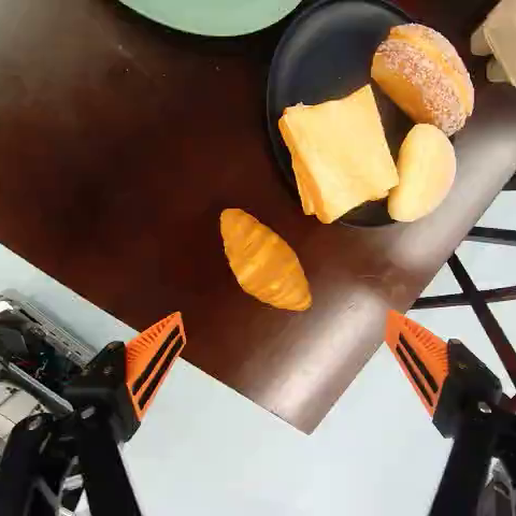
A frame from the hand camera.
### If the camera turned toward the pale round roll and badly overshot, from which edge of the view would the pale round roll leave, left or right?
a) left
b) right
a

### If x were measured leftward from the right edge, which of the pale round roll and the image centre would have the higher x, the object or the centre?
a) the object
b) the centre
b

